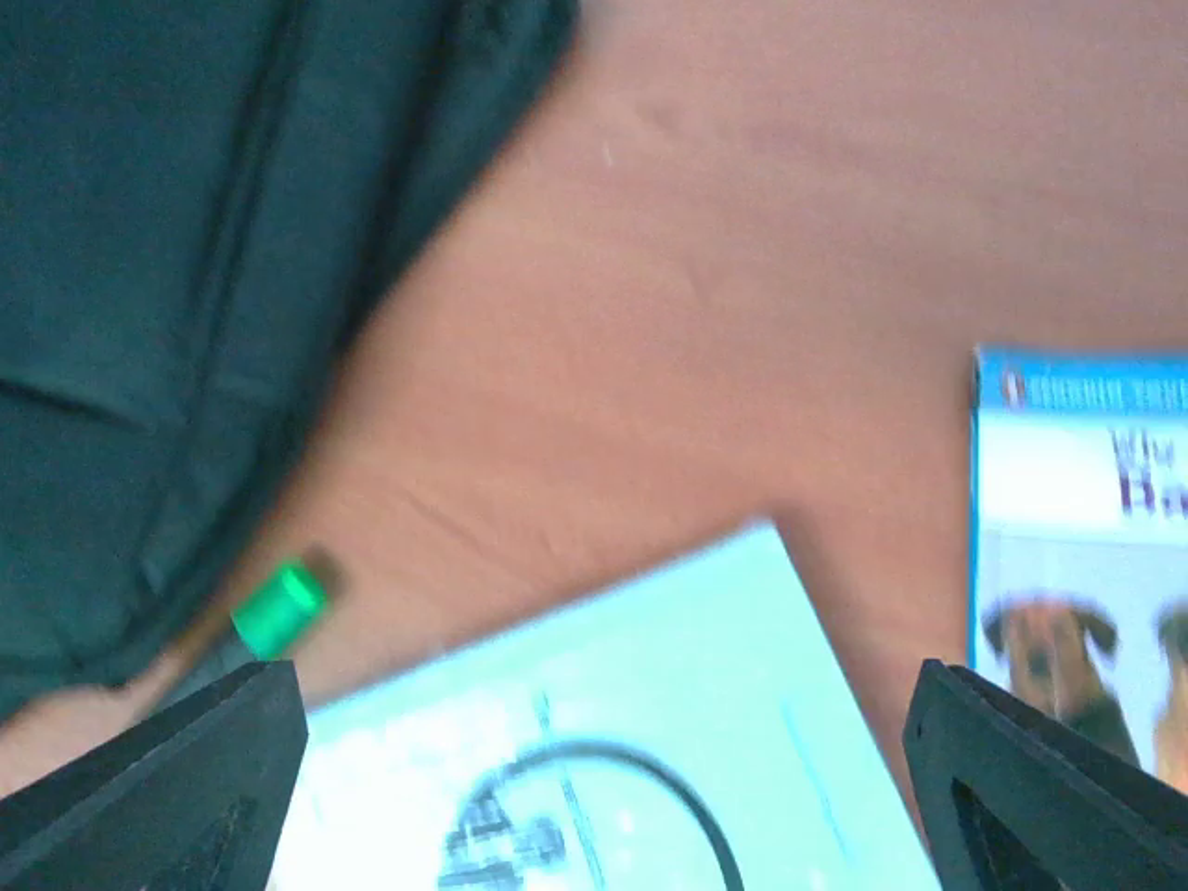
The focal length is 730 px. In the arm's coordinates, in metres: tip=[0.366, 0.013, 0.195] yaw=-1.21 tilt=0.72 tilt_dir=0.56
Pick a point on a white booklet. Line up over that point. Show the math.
White booklet: at (613, 761)
Where the gripper would land: (683, 660)
Gap right in the image ≈ -0.025 m
Gap up in the image ≈ -0.034 m
Image right, in the arm's axes = (cos(yaw), sin(yaw)) = (cos(-1.21), sin(-1.21)) = (0.353, -0.936)
Image up, in the arm's axes = (-sin(yaw), cos(yaw)) = (0.936, 0.353)
Move = gap right * image right + gap up * image up = -0.025 * (0.353, -0.936) + (-0.034) * (0.936, 0.353) = (-0.041, 0.011) m
New position = tip + move = (0.366, 0.013) + (-0.041, 0.011) = (0.325, 0.024) m
Distance to move = sqrt((-0.041)^2 + 0.011^2) = 0.042 m
Lined up before moving (within 0.02 m)? 0.042 >= 0.02, so no
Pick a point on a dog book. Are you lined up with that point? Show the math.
Dog book: at (1097, 539)
Where the gripper would land: (683, 660)
Gap right in the image ≈ 0.143 m
Gap up in the image ≈ 0.043 m
Image right, in the arm's axes = (cos(yaw), sin(yaw)) = (cos(-1.21), sin(-1.21)) = (0.353, -0.936)
Image up, in the arm's axes = (-sin(yaw), cos(yaw)) = (0.936, 0.353)
Move = gap right * image right + gap up * image up = 0.143 * (0.353, -0.936) + 0.043 * (0.936, 0.353) = (0.091, -0.119) m
New position = tip + move = (0.366, 0.013) + (0.091, -0.119) = (0.457, -0.106) m
Distance to move = sqrt(0.091^2 + (-0.119)^2) = 0.150 m
Lined up (within 0.02 m)? 0.150 >= 0.02, so no
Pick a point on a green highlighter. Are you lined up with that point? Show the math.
Green highlighter: at (279, 609)
Where the gripper would land: (683, 660)
Gap right in the image ≈ -0.162 m
Gap up in the image ≈ 0.016 m
Image right, in the arm's axes = (cos(yaw), sin(yaw)) = (cos(-1.21), sin(-1.21)) = (0.353, -0.936)
Image up, in the arm's axes = (-sin(yaw), cos(yaw)) = (0.936, 0.353)
Move = gap right * image right + gap up * image up = -0.162 * (0.353, -0.936) + 0.016 * (0.936, 0.353) = (-0.042, 0.157) m
New position = tip + move = (0.366, 0.013) + (-0.042, 0.157) = (0.324, 0.170) m
Distance to move = sqrt((-0.042)^2 + 0.157^2) = 0.163 m
Lined up (within 0.02 m)? 0.163 >= 0.02, so no
